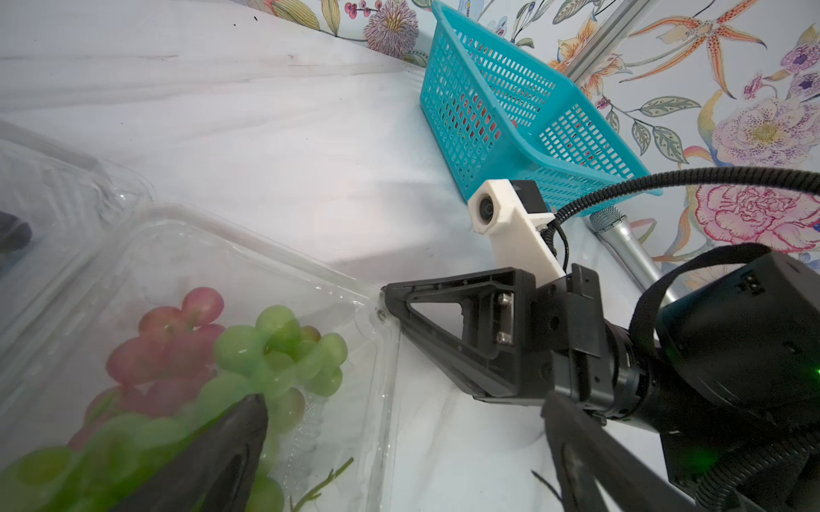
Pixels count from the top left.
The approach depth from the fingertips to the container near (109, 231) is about 9 centimetres.
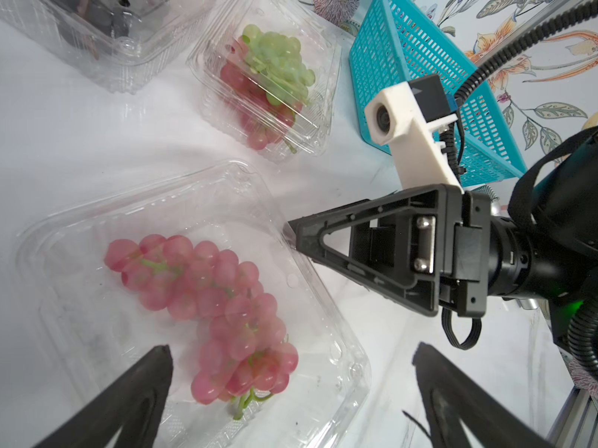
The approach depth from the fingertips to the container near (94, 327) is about 5 centimetres.
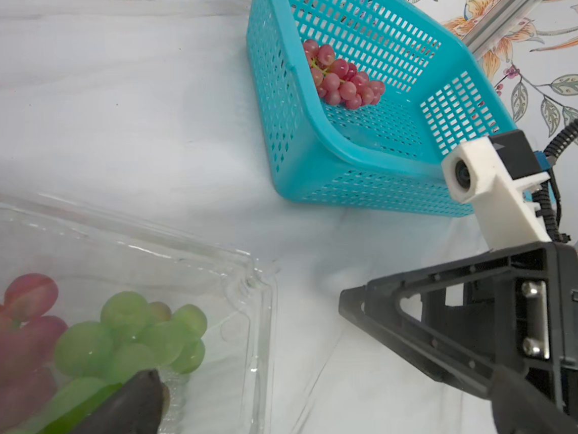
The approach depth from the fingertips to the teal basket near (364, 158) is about 12 centimetres.
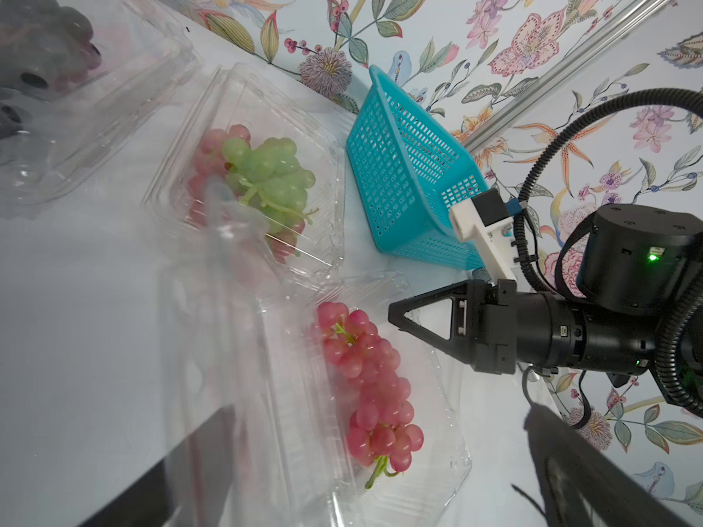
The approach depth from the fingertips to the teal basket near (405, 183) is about 29 centimetres.
